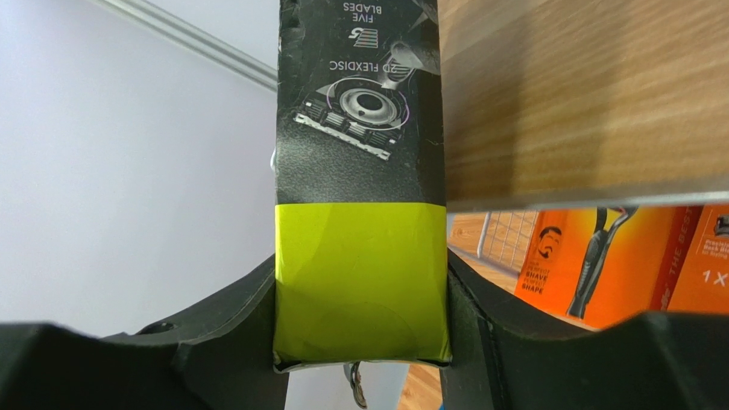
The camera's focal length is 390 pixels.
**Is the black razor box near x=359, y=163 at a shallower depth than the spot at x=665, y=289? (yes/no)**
yes

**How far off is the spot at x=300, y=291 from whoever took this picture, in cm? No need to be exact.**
10 cm

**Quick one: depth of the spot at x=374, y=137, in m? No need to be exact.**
0.11 m

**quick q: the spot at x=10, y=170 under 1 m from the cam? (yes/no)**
yes

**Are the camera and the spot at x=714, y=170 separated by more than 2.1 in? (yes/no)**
yes

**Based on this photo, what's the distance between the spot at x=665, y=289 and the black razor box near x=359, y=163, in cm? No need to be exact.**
21 cm

